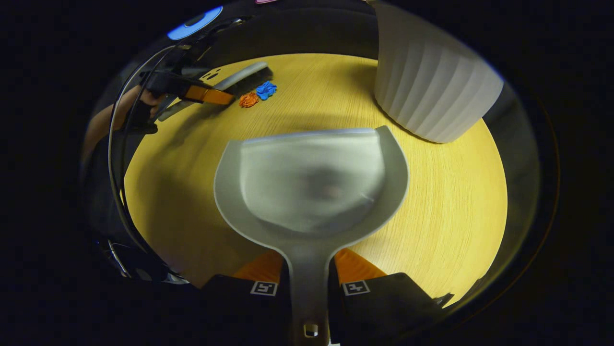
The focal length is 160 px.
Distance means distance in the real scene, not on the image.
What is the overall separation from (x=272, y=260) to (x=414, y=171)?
194mm

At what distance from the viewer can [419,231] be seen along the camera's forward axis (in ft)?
0.436

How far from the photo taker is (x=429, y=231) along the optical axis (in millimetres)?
130

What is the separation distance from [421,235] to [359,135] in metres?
0.156

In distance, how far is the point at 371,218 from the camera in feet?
0.424

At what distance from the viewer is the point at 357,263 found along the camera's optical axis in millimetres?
94

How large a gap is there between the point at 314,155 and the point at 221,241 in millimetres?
168

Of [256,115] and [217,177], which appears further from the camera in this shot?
[256,115]

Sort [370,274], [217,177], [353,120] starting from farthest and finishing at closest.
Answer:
[353,120]
[217,177]
[370,274]

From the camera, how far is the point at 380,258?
13.0cm

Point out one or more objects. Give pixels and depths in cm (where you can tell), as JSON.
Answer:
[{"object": "garbage bin", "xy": [427, 81]}, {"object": "dustpan", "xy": [312, 182], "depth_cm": 16.2}]

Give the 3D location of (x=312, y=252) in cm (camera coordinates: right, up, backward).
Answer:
(0.3, -6.8, -10.9)

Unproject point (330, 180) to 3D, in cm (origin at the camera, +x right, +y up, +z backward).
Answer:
(2.4, -0.4, -16.0)

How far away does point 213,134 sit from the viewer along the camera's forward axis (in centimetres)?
22.7

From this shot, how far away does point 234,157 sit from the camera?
0.170 m

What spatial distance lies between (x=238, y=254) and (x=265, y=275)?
0.090 meters

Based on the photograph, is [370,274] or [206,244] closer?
[370,274]

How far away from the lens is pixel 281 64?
0.312 m
